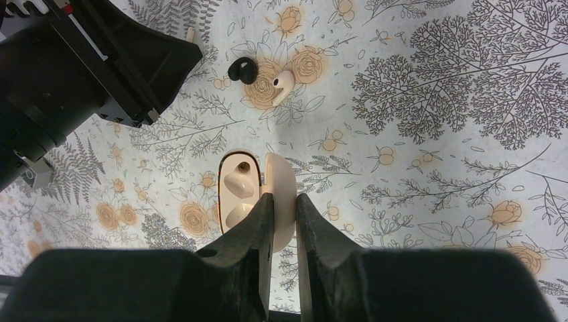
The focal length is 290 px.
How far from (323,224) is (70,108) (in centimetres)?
16.6

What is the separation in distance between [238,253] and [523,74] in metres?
0.217

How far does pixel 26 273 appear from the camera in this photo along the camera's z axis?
33 mm

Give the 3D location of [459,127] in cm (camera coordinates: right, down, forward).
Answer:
(12.5, -2.6, 20.8)

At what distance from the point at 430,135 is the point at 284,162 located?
131 mm

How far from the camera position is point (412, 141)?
0.728 ft

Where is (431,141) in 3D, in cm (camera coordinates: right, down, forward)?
(10.9, -1.7, 21.7)

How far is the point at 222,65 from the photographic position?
26.7 centimetres

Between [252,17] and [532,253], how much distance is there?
285 millimetres

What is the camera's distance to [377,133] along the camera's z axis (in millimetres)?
230

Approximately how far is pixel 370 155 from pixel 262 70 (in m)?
0.118

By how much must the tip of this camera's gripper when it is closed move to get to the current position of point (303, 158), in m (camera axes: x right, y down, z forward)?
(0.015, -0.023, 0.110)

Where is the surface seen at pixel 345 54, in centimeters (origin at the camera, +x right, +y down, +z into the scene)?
(4.6, -8.6, 22.5)

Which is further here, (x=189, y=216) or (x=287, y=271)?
(x=189, y=216)

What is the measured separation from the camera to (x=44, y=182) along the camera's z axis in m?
0.403

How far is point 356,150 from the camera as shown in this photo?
0.787 ft

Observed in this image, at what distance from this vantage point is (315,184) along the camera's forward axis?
0.261 metres

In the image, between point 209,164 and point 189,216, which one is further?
point 189,216

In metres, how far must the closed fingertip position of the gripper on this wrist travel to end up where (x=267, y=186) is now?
0.012

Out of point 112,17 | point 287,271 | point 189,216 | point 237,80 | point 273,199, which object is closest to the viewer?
point 273,199

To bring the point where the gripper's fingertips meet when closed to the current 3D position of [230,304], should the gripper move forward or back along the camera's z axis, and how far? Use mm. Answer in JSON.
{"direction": "back", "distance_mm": 96}

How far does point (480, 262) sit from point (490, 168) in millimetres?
214

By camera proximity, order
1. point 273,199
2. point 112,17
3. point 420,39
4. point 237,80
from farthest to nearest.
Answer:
point 237,80 > point 420,39 > point 112,17 > point 273,199

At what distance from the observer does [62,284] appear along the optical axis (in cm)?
3.2

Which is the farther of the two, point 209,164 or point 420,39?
point 209,164

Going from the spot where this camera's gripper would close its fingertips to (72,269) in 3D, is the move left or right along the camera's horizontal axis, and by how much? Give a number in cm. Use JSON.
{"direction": "left", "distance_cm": 2.4}

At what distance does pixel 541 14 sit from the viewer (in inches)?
6.96
